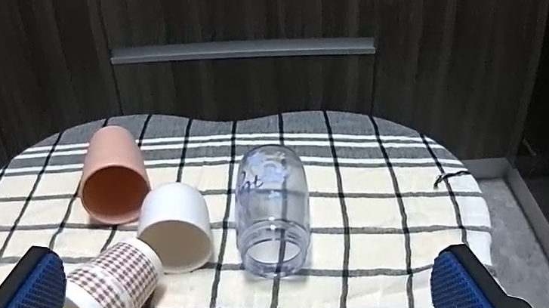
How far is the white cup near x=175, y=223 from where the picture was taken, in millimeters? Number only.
381
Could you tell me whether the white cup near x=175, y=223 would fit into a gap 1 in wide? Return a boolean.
false
